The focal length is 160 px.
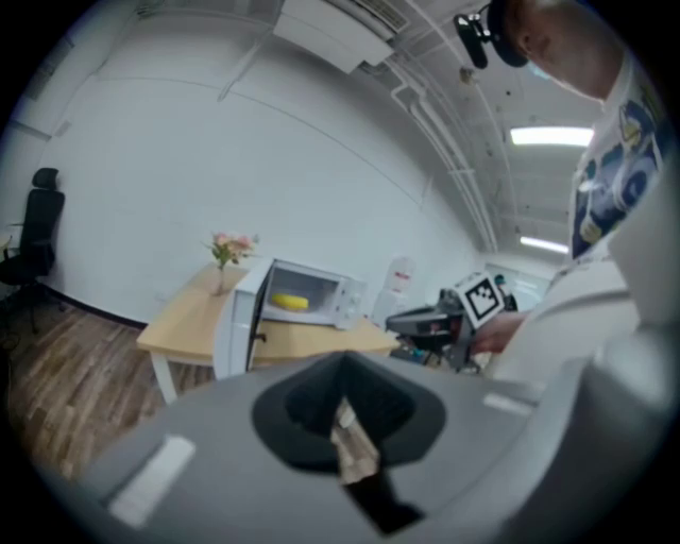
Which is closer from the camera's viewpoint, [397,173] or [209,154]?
[209,154]

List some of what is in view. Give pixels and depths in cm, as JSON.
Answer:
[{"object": "corn", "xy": [289, 302], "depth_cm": 64.2}]

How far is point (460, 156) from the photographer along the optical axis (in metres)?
1.475

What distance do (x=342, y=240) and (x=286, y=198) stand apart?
66.8 cm

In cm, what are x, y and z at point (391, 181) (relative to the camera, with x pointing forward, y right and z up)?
(175.4, 61.0, 110.9)

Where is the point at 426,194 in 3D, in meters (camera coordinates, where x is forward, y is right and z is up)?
(2.163, 1.311, 1.189)

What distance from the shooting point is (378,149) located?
5.134 ft

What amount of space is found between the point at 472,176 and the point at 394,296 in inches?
80.84

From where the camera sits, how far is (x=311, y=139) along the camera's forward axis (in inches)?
47.20

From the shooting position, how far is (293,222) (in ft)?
4.293

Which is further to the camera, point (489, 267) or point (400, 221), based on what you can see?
point (489, 267)

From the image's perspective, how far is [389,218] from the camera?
1.862 metres

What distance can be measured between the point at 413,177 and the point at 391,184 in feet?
1.673

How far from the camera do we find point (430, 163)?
6.856 ft

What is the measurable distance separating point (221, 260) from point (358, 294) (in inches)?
24.35

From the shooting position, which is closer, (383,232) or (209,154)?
(209,154)

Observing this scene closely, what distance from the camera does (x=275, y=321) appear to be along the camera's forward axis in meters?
0.606

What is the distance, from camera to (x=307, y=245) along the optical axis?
1424mm
